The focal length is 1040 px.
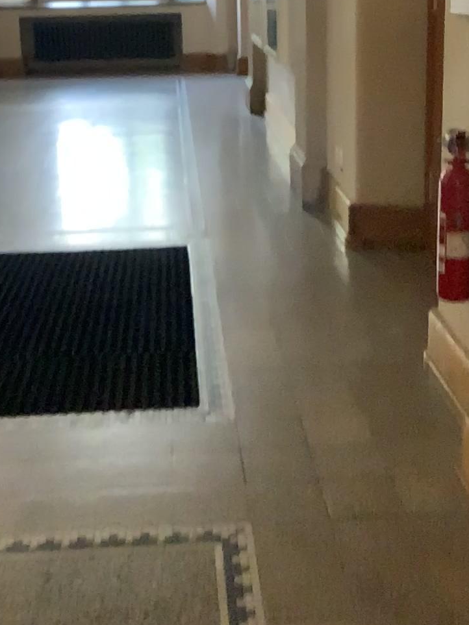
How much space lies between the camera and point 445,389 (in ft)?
11.1

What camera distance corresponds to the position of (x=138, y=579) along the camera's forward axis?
8.18 feet

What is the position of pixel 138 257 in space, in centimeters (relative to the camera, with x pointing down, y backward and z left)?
(-25, -479, 44)

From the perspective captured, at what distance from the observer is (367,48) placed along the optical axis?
4750 mm

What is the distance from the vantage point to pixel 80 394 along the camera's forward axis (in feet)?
11.3

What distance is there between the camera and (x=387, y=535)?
2642 millimetres

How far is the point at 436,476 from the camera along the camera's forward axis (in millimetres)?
2918

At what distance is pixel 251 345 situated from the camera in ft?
12.5

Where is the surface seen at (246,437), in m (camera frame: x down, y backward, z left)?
(0.37, -3.15, -0.03)

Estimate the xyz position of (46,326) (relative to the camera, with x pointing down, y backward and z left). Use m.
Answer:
(0.05, -4.04, 0.73)

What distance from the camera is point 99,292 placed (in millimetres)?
4389

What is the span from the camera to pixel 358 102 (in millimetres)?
4773

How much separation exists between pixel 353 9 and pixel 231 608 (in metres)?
3.10
